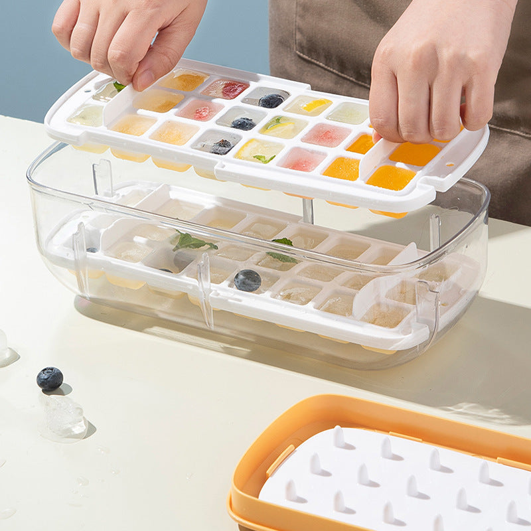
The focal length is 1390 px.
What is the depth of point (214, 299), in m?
0.836
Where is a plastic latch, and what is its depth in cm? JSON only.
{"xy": [405, 437], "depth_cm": 75.9}
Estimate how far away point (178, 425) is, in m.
0.792
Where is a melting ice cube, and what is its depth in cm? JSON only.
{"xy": [64, 419], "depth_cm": 78.6}
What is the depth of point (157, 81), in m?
0.897
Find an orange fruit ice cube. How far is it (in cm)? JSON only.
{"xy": [391, 177], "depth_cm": 78.4}
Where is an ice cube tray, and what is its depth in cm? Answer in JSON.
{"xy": [260, 135], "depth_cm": 82.4}
